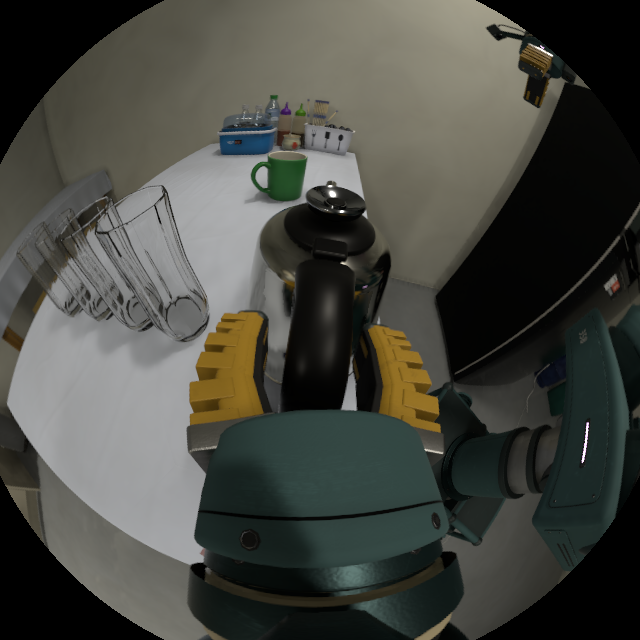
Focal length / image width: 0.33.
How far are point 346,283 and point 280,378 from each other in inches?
5.02

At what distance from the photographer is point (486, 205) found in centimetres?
82.0

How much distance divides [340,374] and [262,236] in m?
0.092

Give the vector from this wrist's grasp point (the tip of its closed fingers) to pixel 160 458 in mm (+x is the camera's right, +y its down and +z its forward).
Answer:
(-157, 122, 24)

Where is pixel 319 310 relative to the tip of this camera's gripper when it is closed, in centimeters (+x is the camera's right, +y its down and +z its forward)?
(0.3, -2.1, -3.0)

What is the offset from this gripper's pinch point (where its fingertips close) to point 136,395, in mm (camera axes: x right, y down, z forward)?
(-202, 68, 50)

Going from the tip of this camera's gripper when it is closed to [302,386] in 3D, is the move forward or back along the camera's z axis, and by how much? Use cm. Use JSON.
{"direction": "back", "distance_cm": 3.5}

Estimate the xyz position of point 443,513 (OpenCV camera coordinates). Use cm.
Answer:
(2.8, 4.3, 2.8)

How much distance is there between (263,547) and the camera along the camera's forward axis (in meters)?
0.019

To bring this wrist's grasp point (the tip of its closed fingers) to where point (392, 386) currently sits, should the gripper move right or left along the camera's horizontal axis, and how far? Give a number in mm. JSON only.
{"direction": "right", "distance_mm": 32}

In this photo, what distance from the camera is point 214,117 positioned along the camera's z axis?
0.586 m

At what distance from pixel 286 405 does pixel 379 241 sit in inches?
4.36

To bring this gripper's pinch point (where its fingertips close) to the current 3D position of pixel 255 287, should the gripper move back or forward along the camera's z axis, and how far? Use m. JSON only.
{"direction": "forward", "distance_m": 0.019}

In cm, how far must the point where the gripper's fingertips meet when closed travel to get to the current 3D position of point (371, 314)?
4.9

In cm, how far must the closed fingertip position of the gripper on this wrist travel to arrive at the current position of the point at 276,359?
5.8

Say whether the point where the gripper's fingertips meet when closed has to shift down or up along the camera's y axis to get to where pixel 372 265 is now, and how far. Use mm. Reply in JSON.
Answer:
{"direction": "up", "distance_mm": 48}

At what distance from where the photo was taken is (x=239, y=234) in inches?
12.65

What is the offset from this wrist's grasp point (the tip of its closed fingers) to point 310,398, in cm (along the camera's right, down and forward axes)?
(0.0, 1.5, -3.4)

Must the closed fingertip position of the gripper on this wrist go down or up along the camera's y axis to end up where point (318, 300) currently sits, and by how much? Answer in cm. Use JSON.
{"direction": "up", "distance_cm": 2.5}

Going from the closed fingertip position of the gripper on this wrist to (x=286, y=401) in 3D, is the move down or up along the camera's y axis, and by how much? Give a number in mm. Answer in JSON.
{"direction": "down", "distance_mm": 18}
